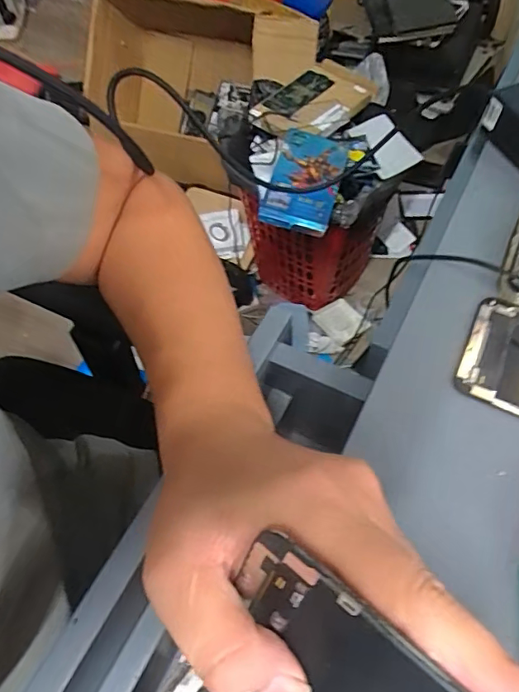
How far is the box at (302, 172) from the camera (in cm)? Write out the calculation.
Opposite edges: (315, 133), (285, 228)
True size ~ 17.1 cm
Size in pixels = sqrt((315 - 285)**2 + (228 - 133)**2) = 100 px
Focal length ~ 490 px
Depth = focal length * true size / size in pixels = 490 * 17.1 / 100 = 83.8 cm
